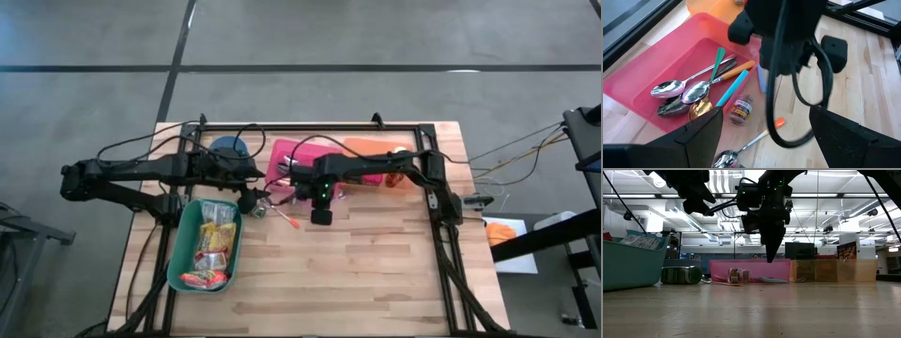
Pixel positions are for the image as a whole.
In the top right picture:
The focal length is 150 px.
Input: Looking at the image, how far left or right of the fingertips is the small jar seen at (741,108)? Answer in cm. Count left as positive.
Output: 3.3
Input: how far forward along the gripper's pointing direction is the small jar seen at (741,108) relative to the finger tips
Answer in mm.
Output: 153
